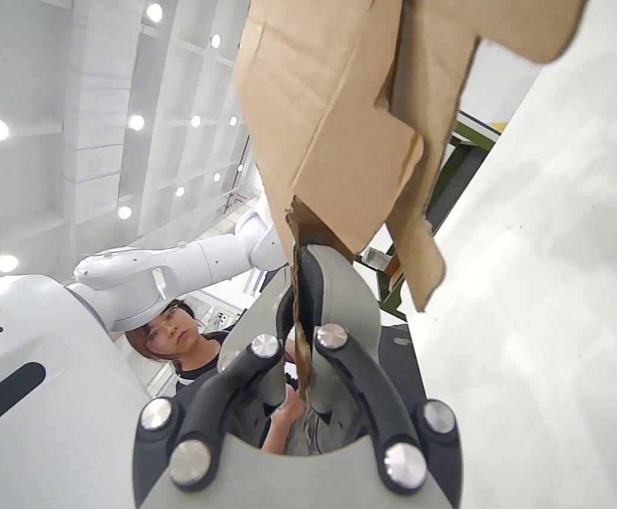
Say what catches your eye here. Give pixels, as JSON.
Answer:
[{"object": "cardboard", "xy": [342, 112]}]

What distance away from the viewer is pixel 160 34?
4.143 m

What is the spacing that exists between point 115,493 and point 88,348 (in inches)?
5.97

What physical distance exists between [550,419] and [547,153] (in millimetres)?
325

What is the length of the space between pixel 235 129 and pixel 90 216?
11.674 ft

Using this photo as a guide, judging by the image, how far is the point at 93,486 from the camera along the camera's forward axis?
23.9 centimetres

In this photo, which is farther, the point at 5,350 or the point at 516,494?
the point at 5,350

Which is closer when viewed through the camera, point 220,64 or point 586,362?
point 586,362

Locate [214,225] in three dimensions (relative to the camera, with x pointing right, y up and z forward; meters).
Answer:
(-2.305, 0.698, 6.937)

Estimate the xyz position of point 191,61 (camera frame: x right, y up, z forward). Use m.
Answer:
(-1.975, 3.225, 4.740)

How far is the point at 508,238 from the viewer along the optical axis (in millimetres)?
370

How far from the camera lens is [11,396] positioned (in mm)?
232

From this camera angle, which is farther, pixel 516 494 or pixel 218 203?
pixel 218 203

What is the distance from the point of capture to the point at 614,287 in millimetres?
214

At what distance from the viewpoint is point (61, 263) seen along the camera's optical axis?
4235 millimetres

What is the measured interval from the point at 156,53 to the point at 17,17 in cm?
170.9

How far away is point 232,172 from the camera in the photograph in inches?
278.29

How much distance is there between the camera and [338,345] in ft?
0.267
